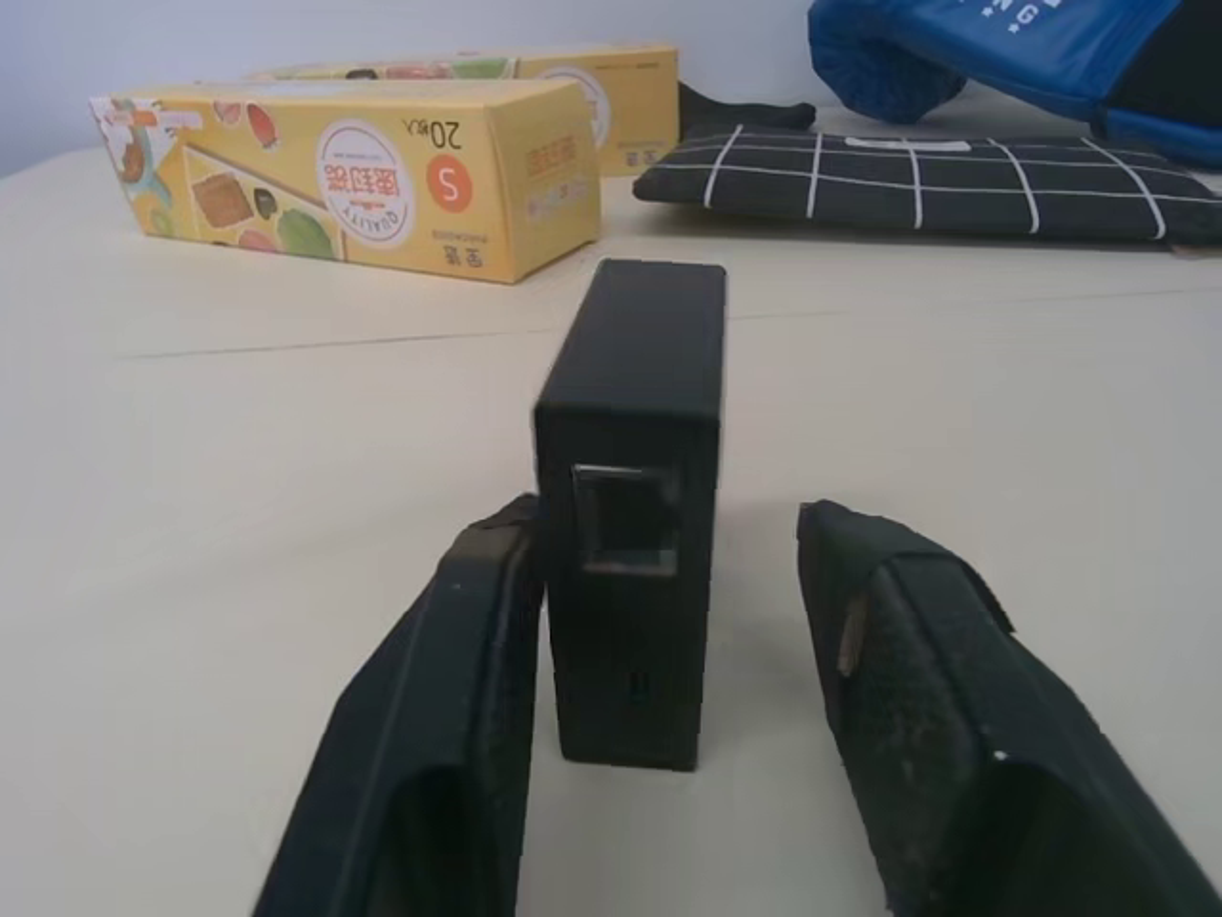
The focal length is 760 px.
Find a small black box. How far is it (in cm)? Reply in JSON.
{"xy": [631, 402], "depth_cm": 7.7}
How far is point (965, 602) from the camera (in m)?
0.069
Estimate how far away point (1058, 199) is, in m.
0.284
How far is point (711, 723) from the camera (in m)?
0.102
